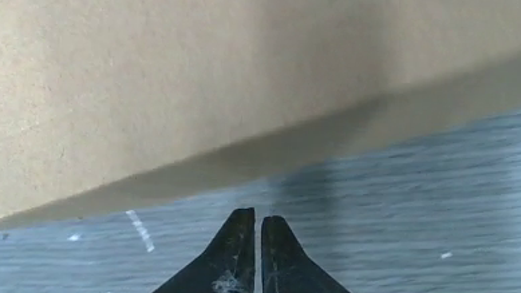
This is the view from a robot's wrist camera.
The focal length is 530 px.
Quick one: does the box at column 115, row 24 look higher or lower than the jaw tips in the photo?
higher
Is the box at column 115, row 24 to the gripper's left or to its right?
left
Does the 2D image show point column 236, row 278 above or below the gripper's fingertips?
below
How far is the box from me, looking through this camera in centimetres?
9.8
